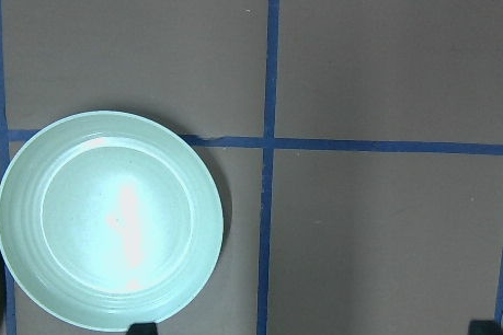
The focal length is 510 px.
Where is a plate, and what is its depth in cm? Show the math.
Pixel: (109, 209)
Opposite edges: (0, 246), (217, 193)
Size in pixels = √((217 − 0)² + (246 − 193)²) = 223 px
Actual size ≈ 19.3 cm
Distance from the camera = focal length × actual size / size in pixels = 510 × 19.3 / 223 = 44.1 cm
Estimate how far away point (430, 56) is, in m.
0.46
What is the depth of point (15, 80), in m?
0.45
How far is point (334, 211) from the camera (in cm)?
48.3
